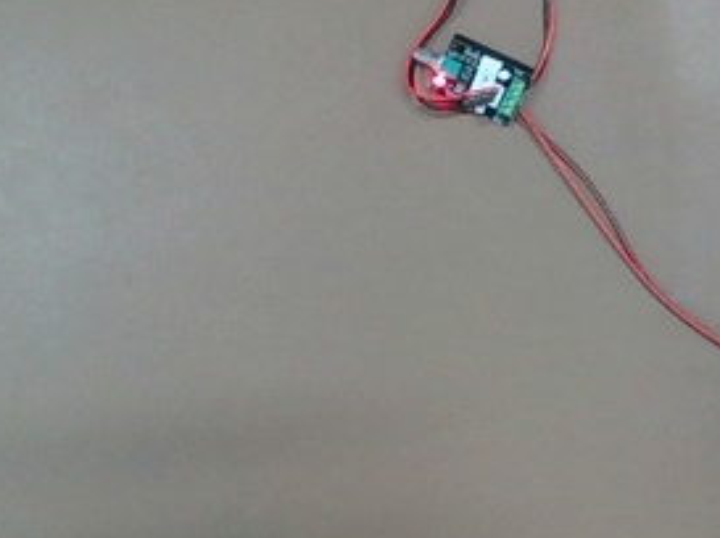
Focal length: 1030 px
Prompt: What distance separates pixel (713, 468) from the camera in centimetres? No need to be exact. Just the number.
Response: 56

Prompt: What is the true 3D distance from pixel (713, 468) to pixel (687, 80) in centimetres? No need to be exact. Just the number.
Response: 22

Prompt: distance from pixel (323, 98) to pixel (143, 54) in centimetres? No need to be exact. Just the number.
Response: 11

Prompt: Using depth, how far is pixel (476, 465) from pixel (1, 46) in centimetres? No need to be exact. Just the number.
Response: 37

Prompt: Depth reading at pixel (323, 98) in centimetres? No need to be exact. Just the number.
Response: 59

